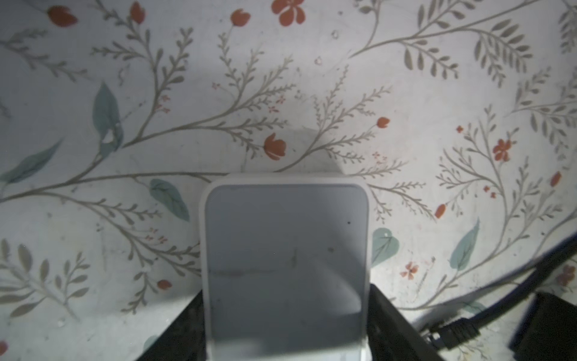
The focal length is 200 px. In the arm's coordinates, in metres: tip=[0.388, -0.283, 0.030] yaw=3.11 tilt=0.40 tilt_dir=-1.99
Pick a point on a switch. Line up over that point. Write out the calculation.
Switch: pixel (286, 249)
Going straight down, the gripper lands at: (287, 297)
Error right in the picture ~ -0.002 m
Error up in the picture ~ 0.028 m
Picture right, in the arm's axes = (cos(yaw), sin(yaw)) = (cos(3.11), sin(3.11)) = (-1.000, 0.032)
Picture up, in the arm's axes = (-sin(yaw), cos(yaw)) = (-0.032, -1.000)
Move = error right * picture right + error up * picture up = -0.002 * (-1.000, 0.032) + 0.028 * (-0.032, -1.000) = (0.001, -0.028) m
New position = tip + move = (0.388, -0.283) + (0.001, -0.028) = (0.389, -0.311) m
Length of the move = sqrt(0.001**2 + (-0.028)**2) = 0.028 m
Already lined up (within 0.02 m)? 0.028 >= 0.02, so no
